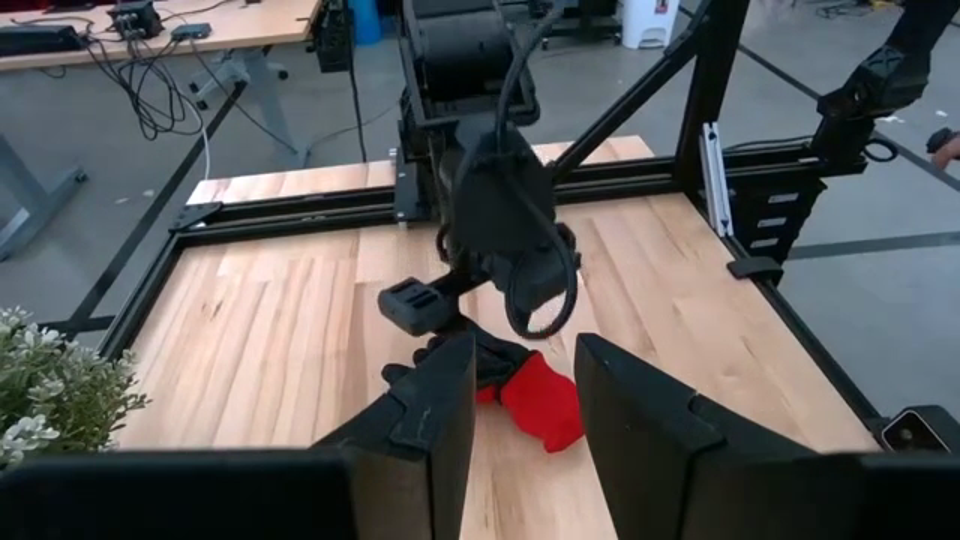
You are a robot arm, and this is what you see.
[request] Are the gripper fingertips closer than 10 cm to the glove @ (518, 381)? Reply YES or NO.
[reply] NO
